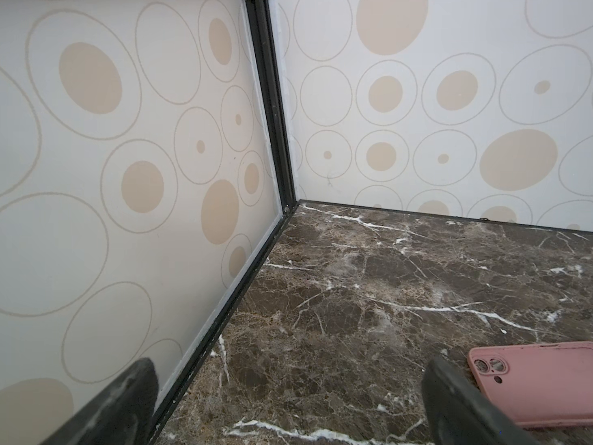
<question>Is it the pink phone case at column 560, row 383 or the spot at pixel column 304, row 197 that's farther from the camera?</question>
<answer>Probably the spot at pixel column 304, row 197.</answer>
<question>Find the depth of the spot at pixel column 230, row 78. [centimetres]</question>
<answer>That's 45.2 cm.</answer>
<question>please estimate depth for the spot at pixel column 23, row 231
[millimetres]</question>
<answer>Maybe 222 mm.</answer>
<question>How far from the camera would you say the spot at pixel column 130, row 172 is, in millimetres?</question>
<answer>Maybe 306 mm.</answer>
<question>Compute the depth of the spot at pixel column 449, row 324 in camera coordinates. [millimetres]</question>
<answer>370 mm.</answer>
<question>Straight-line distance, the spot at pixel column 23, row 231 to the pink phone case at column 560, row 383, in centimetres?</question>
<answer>It's about 54.3 cm.</answer>
